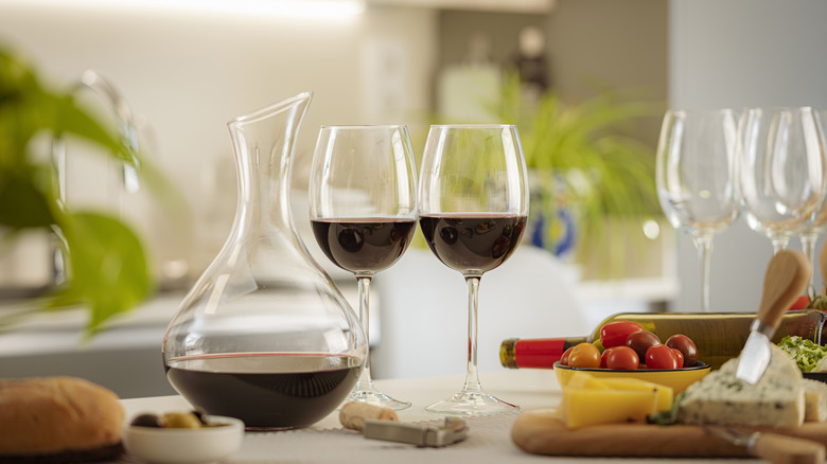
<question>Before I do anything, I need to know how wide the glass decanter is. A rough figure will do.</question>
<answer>About 13cm.</answer>
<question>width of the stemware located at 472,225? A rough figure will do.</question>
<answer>About 8cm.</answer>
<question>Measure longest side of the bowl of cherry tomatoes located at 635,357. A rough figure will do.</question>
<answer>About 11cm.</answer>
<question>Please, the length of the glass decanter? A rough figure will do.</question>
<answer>About 24cm.</answer>
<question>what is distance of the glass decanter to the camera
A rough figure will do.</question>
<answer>About 115cm.</answer>
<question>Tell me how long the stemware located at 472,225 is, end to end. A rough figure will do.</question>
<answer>About 23cm.</answer>
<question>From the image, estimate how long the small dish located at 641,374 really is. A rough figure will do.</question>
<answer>About 12cm.</answer>
